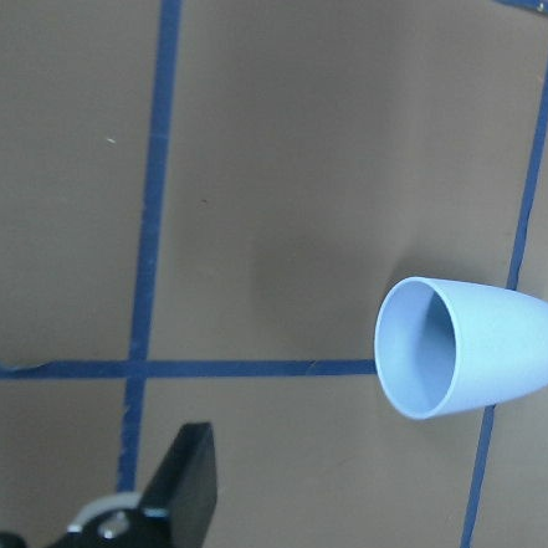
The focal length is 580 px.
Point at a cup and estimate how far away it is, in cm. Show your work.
Location: (461, 347)
Opposite edges: (473, 283), (473, 408)
Span in pixels = 408 - 283 = 125 px
Physical span: about 7.0 cm
Depth = focal length * physical span / span in pixels = 580 * 7.0 / 125 = 32.5 cm
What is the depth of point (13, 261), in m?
0.28
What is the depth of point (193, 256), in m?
0.31
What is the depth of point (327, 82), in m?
0.32
